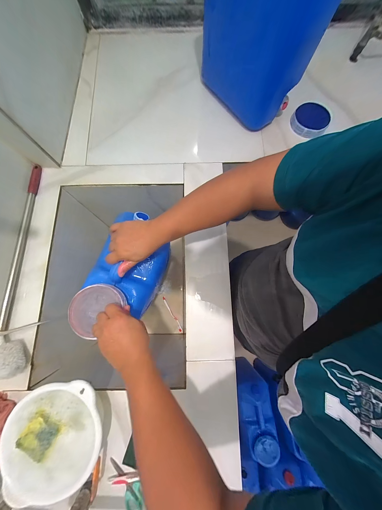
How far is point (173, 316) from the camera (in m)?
0.873
